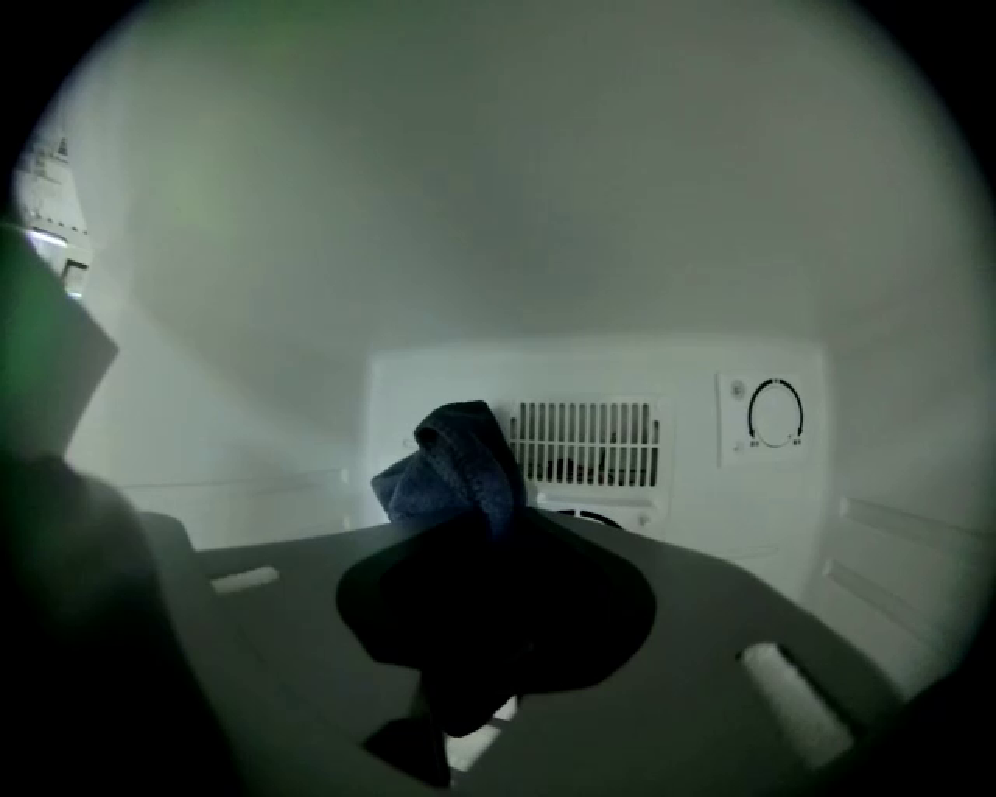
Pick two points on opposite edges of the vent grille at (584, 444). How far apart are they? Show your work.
Physical size ≈ 4.8 cm
Endpoints: (584, 402), (584, 486)
Apparent size = 486 − 402 = 84 px
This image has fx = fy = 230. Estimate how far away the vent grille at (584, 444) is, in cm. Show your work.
Depth = focal length × physical size ÷ apparent size = 230 × 4.8 ÷ 84 = 13.1 cm
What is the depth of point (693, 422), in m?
0.108
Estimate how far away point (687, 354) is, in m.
0.111
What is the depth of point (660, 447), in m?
0.114
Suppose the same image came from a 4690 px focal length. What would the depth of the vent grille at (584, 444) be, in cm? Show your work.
Depth = focal length × physical size ÷ apparent size = 4690 × 4.8 ÷ 84 = 268.0 cm
